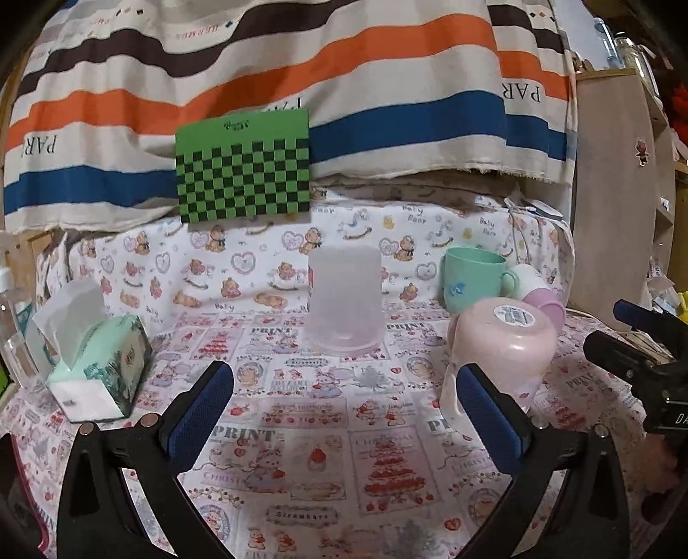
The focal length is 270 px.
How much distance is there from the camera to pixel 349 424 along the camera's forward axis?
19.0cm

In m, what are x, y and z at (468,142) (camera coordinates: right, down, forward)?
(0.160, -0.185, 0.271)

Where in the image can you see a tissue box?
(97, 370)

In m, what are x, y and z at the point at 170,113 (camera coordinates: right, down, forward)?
(-0.279, -0.282, 0.289)

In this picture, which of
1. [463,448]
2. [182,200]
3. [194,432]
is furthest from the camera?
[182,200]

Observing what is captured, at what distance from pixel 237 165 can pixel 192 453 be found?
300 mm

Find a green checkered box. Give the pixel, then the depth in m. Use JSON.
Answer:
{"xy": [243, 166], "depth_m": 0.275}

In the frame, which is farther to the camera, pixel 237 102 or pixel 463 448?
pixel 237 102

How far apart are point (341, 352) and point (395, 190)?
11.99 inches

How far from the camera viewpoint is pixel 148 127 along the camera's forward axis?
271 millimetres

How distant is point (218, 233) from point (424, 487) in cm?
35.5

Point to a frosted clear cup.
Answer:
[345, 301]

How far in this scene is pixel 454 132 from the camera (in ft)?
0.939

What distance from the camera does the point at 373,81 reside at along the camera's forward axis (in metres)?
0.290

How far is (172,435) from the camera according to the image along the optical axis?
0.185 feet

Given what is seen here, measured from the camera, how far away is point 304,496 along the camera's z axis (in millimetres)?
128

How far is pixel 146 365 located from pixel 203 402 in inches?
9.78

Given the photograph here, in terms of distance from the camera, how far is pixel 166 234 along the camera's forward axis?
0.312 meters

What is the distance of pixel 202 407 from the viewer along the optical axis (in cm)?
7.6

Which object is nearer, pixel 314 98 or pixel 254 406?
pixel 254 406
